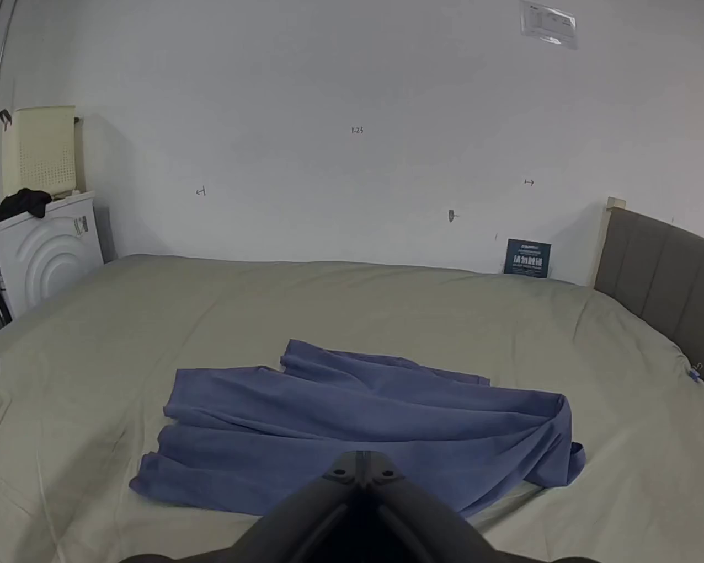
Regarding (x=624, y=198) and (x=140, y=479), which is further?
(x=624, y=198)

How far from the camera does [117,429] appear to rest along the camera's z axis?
1.151 ft

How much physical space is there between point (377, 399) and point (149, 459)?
318mm

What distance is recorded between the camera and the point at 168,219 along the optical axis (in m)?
1.244

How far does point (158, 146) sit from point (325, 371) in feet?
4.188

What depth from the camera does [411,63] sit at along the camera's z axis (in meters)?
0.893

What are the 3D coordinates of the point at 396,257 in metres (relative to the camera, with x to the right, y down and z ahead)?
(0.161, -0.088, 1.138)

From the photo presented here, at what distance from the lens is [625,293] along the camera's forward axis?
0.718 m

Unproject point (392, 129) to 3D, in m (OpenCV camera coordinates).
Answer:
(0.131, -0.520, 0.989)

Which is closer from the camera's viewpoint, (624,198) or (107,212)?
(624,198)

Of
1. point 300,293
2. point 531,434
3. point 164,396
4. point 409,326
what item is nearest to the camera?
point 531,434

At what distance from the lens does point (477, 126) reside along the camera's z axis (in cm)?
93.3

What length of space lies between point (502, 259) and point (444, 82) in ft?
2.166

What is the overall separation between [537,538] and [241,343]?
0.577 meters

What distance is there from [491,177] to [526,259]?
32.9 cm

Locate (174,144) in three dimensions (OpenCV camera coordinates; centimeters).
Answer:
(-74.2, -59.3, 111.9)

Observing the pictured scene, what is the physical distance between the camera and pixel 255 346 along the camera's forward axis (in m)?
0.578

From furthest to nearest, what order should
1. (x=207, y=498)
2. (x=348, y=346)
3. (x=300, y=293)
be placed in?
(x=300, y=293) > (x=348, y=346) > (x=207, y=498)

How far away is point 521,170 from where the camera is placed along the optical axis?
3.127ft

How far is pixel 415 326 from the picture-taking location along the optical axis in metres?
0.649

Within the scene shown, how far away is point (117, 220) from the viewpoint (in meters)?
1.295

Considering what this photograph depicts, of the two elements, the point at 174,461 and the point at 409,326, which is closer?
the point at 174,461

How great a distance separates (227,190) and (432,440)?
1.152 meters
